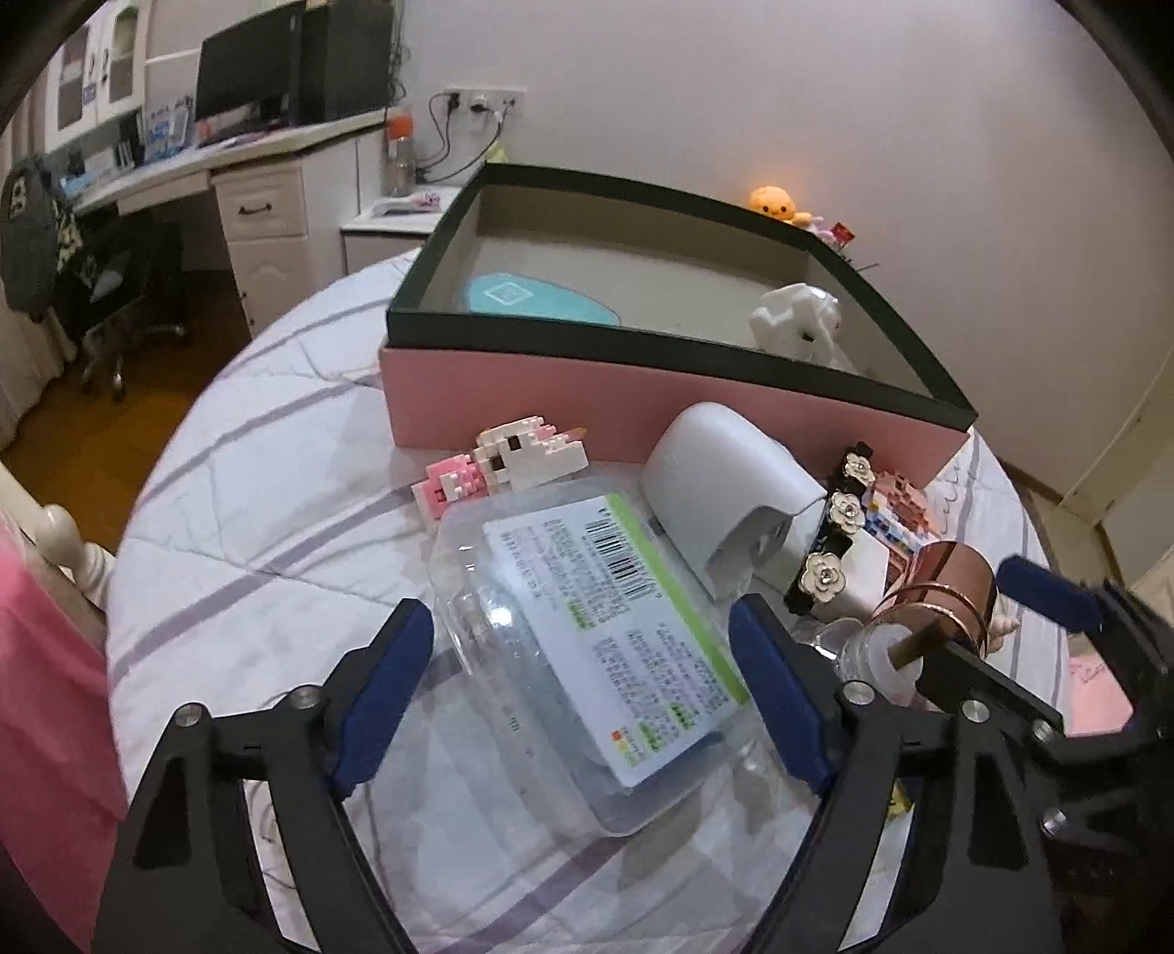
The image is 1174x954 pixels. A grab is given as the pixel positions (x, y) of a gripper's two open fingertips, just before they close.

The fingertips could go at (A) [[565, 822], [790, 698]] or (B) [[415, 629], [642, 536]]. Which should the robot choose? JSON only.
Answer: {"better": "B", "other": "off_balance"}

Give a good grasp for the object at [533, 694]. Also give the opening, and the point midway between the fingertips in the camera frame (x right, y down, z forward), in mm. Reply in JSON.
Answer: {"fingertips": [[418, 677], [691, 588]], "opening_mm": 86, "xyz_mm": [-3, 42, 122]}

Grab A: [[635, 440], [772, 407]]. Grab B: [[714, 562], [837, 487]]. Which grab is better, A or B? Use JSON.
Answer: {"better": "B", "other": "slips"}

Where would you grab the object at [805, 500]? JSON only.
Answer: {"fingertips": [[729, 532], [825, 510]]}

